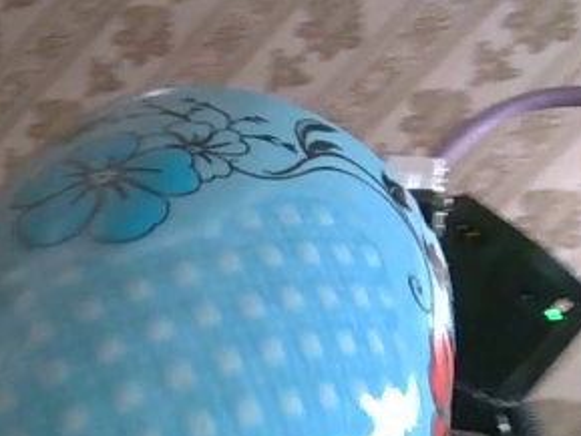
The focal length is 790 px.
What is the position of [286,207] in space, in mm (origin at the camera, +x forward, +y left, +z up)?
(96, 1, 1)

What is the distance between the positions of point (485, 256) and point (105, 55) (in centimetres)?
63.7

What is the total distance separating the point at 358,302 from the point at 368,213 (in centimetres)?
1.7

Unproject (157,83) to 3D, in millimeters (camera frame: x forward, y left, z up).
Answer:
(815, 139, 141)

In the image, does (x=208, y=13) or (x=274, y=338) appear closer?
(x=274, y=338)

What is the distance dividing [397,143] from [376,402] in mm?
721

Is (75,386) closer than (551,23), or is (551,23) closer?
(75,386)

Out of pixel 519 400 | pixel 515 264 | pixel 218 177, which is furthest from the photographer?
pixel 519 400

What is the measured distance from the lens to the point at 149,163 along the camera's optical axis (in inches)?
3.76

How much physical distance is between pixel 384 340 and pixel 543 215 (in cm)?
72.2

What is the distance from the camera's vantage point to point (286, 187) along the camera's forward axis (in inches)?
3.89

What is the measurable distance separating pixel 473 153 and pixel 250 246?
72.5cm

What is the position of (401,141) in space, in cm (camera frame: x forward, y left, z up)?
(79.4, -10.4, 7.4)

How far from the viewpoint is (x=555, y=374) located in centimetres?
76.4

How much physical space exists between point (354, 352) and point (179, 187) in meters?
0.03

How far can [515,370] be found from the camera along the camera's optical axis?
0.27 metres

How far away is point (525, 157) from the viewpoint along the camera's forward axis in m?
0.79

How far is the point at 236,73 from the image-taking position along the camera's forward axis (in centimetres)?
81.0

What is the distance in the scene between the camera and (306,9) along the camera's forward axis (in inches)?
31.96

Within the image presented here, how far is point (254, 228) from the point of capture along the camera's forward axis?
91mm

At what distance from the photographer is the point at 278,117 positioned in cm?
11.4

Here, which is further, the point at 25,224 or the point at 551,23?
the point at 551,23

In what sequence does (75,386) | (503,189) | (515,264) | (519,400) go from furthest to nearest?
(503,189), (519,400), (515,264), (75,386)
